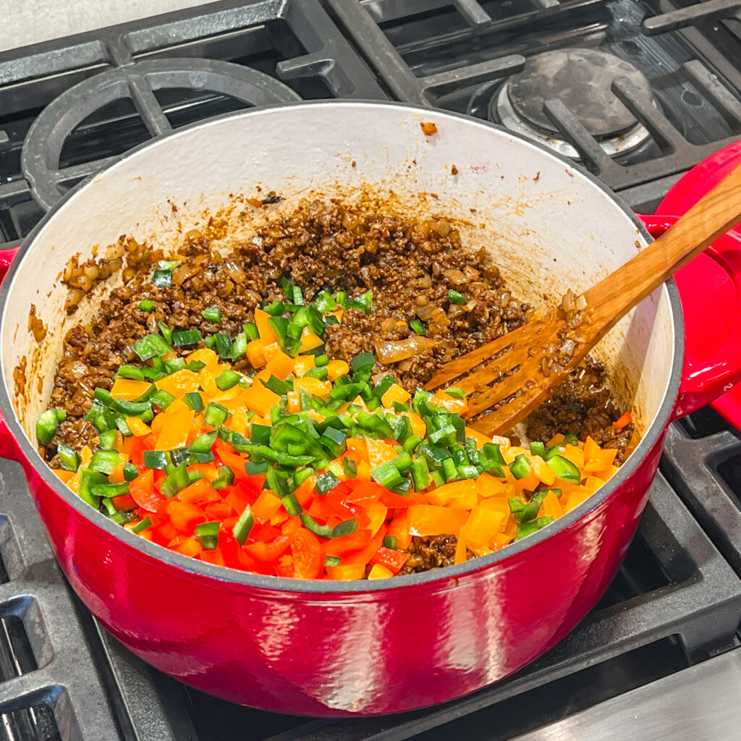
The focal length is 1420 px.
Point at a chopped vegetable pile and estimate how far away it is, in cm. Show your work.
Pixel: (307, 454)
Endpoints: (40, 418), (600, 485)
Span in the image = sqrt((600 - 40)^2 + (485 - 418)^2) = 564 px
True span: about 21.8 cm
Depth = focal length * true span / span in the image = 1420 * 21.8 / 564 = 54.9 cm
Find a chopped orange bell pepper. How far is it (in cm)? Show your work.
Pixel: (435, 520)
Endpoints: (409, 519), (465, 520)
Span in the image = sqrt((465 - 409)^2 + (520 - 519)^2) = 56 px
True span: about 2.1 cm
Depth = focal length * true span / span in the image = 1420 * 2.1 / 56 = 53.2 cm
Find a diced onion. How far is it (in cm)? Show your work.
Pixel: (401, 349)
Endpoints: (375, 355), (434, 341)
Span in the image = sqrt((434 - 375)^2 + (355 - 341)^2) = 61 px
True span: about 2.7 cm
Depth = focal length * true span / span in the image = 1420 * 2.7 / 61 = 62.9 cm
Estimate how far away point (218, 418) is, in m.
0.56
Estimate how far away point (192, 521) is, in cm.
51.5
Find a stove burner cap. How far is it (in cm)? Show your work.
Pixel: (576, 90)
Endpoints: (506, 86), (650, 95)
Span in the image = sqrt((650 - 506)^2 + (95 - 86)^2) = 144 px
True span: about 7.2 cm
Depth = focal length * true span / span in the image = 1420 * 7.2 / 144 = 71.0 cm
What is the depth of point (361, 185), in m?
0.64
